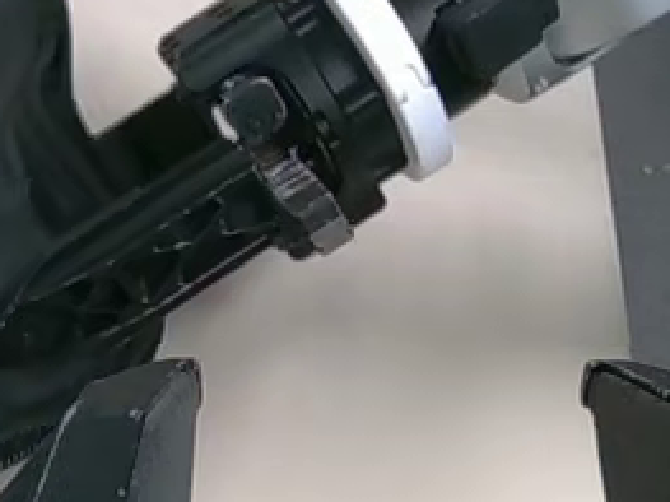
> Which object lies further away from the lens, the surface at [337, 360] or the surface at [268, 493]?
The surface at [337, 360]
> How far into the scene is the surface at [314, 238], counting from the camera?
9.6 inches
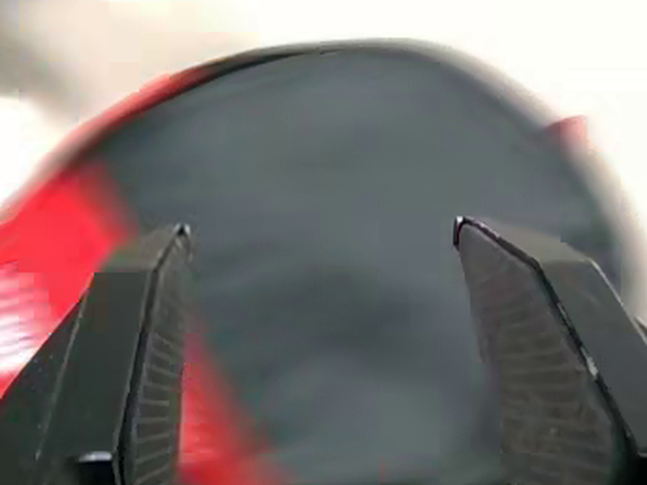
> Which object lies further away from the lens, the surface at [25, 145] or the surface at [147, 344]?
The surface at [25, 145]
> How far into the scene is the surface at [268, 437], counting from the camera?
7.9 inches
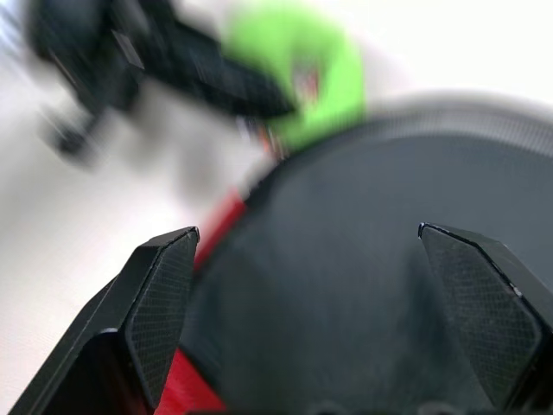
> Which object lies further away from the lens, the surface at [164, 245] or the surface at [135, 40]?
The surface at [135, 40]
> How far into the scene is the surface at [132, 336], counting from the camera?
2.4 inches
